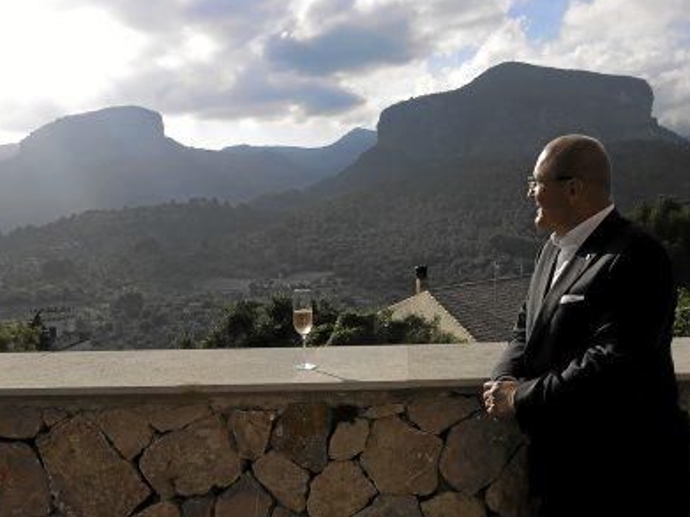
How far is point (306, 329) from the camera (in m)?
2.686
